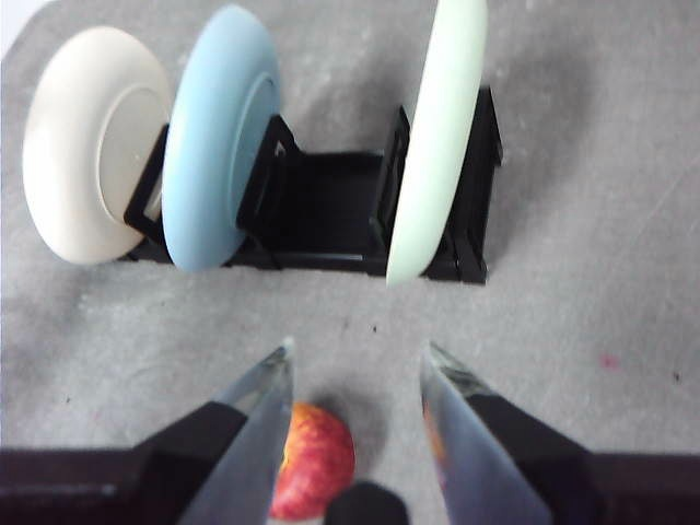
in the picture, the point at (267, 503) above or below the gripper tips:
below
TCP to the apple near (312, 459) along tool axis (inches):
4.4
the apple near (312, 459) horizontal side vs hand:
left
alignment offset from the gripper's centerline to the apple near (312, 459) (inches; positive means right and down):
-1.1, 5.6
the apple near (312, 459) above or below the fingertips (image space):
below
